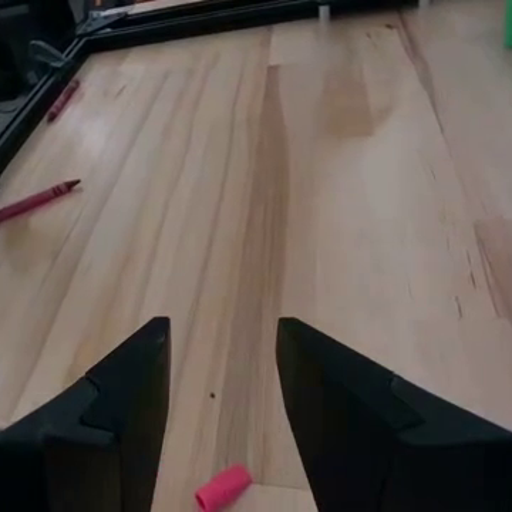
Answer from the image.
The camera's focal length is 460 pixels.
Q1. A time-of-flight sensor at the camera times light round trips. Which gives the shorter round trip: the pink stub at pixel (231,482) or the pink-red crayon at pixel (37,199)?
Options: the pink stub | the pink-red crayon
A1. the pink stub

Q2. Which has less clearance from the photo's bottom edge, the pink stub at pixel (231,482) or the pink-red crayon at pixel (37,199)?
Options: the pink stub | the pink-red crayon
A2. the pink stub

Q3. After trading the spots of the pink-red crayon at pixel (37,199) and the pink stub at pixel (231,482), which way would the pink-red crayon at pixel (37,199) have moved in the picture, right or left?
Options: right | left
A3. right

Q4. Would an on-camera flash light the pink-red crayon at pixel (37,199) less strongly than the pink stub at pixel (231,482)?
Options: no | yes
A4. yes

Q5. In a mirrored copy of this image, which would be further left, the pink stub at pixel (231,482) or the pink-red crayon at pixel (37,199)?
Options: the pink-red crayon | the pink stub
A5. the pink stub

